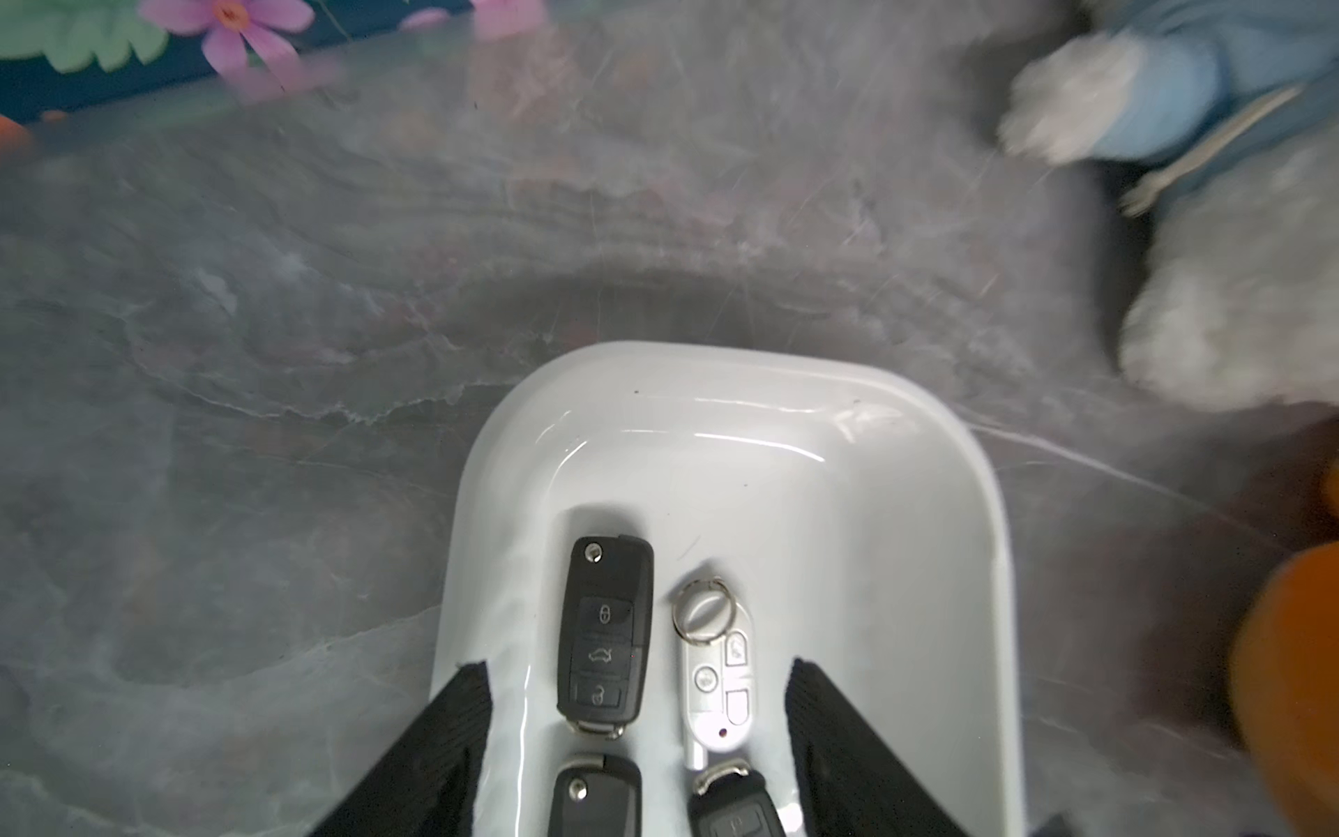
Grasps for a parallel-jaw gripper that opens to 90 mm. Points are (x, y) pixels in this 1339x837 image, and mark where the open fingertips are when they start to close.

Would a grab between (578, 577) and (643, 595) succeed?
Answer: No

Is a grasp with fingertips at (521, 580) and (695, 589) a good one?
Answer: Yes

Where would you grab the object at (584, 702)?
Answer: [[534, 626], [676, 631]]

